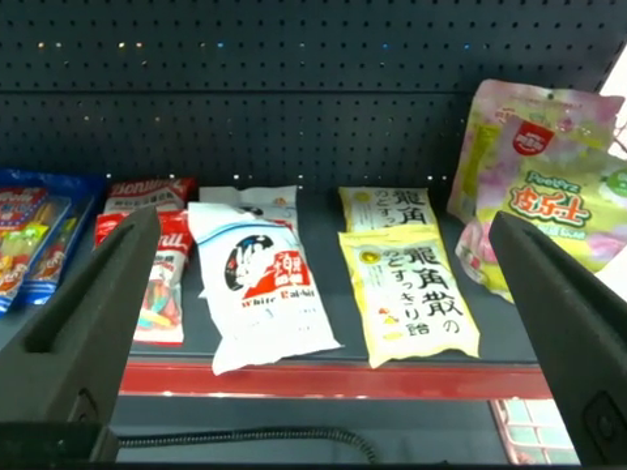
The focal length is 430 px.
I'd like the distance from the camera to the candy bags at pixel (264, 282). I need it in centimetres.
45.4
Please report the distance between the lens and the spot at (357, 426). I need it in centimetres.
74.5
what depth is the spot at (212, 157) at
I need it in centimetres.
58.8
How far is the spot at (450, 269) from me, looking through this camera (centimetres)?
52.6
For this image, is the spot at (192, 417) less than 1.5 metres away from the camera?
Yes.
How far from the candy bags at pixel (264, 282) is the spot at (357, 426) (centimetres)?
42.6
